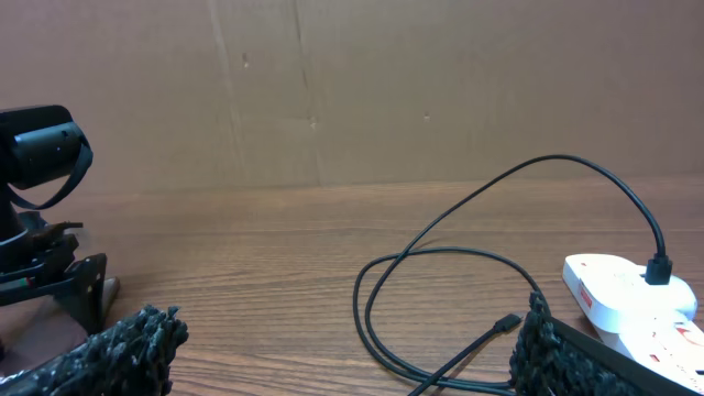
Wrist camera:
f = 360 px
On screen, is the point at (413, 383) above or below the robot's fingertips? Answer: below
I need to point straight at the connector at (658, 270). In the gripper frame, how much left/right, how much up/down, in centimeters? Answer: right by 23 cm, down by 9 cm
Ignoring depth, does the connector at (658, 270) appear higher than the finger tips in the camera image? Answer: yes
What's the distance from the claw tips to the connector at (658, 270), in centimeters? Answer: 28 cm
